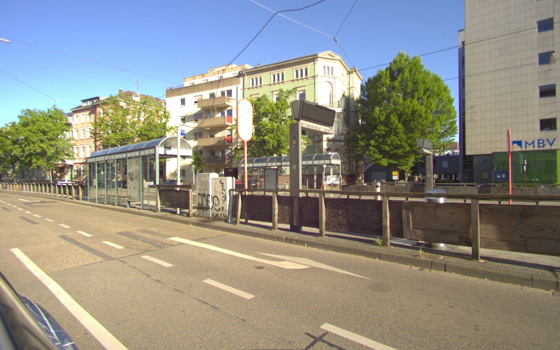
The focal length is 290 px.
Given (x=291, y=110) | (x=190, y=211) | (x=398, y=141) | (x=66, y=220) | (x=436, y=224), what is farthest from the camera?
(x=398, y=141)

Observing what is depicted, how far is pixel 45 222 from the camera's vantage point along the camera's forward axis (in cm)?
991

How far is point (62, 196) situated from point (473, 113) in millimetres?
40812

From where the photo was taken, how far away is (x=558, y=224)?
4.00 m

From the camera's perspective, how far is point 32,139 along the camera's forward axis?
50.6 metres

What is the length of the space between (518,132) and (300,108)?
113ft

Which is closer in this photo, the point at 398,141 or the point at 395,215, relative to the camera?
the point at 395,215

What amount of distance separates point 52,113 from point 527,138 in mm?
74326

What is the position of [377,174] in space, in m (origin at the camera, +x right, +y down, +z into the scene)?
(17.62, 0.09, 50.25)

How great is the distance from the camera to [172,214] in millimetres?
10577

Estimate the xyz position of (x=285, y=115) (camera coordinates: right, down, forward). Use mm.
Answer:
(1170, -6657, 33885)

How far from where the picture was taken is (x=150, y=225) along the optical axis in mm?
9207

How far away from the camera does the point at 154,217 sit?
411 inches

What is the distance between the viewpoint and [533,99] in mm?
29924

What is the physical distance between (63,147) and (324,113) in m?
60.4

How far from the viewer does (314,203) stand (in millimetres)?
6654

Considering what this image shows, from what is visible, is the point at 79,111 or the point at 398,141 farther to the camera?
the point at 79,111

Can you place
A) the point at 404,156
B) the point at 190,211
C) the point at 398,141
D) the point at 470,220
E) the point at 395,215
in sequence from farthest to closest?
the point at 404,156 → the point at 398,141 → the point at 190,211 → the point at 395,215 → the point at 470,220

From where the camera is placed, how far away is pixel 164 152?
11.7 m

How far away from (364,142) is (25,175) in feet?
265

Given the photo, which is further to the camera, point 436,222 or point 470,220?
point 436,222

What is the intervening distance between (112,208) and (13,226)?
161 inches

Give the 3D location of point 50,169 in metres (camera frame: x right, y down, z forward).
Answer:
(-42.82, -0.84, 55.27)
